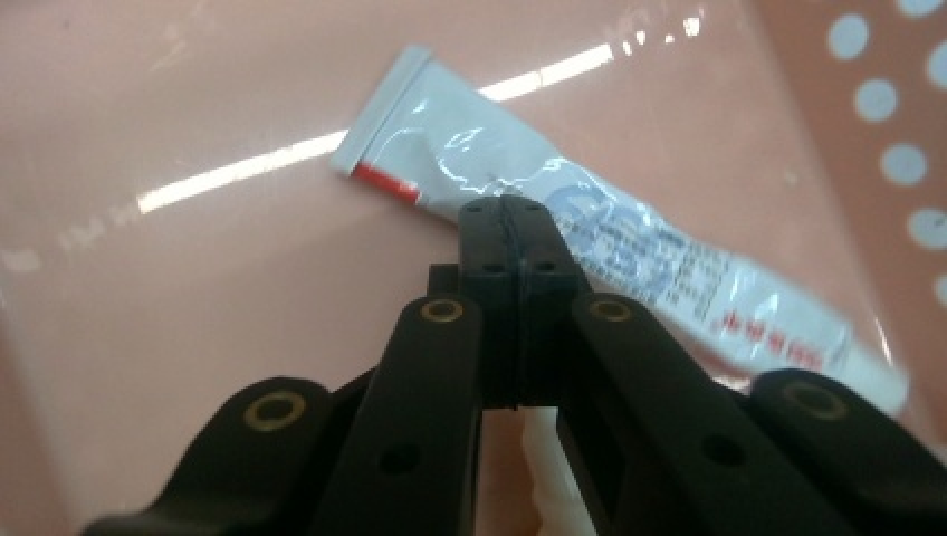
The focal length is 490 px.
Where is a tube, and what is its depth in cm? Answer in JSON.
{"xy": [626, 262], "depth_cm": 9.8}
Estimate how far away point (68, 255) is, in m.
0.110
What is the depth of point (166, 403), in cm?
11.0
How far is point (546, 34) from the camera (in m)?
0.122
